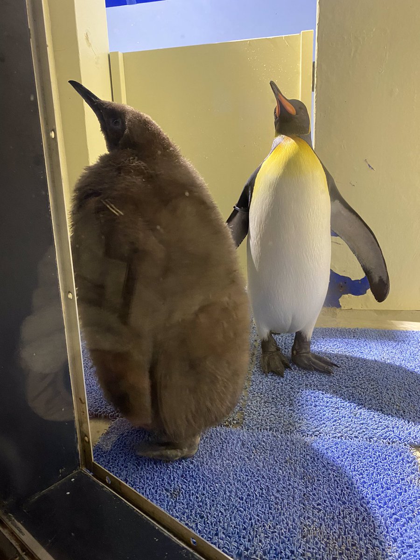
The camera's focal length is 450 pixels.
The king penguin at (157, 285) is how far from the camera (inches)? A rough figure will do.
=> 37 in from the camera.
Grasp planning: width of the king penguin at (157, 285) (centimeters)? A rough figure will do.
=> Around 36 cm across.
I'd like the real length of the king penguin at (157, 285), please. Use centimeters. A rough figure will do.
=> close to 78 cm
